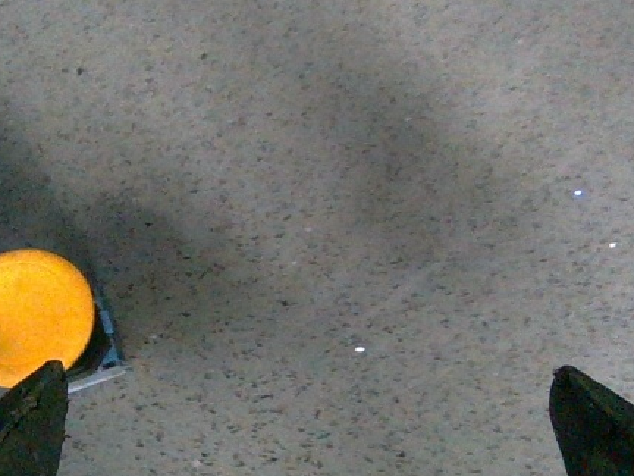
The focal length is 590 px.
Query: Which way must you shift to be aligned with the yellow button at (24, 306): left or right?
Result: My answer: left.
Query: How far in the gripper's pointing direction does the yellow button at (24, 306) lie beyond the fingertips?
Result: 2.2 in in the pointing direction.
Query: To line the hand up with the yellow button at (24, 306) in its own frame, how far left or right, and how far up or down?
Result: Shift 2.9 in left and 1.0 in down.
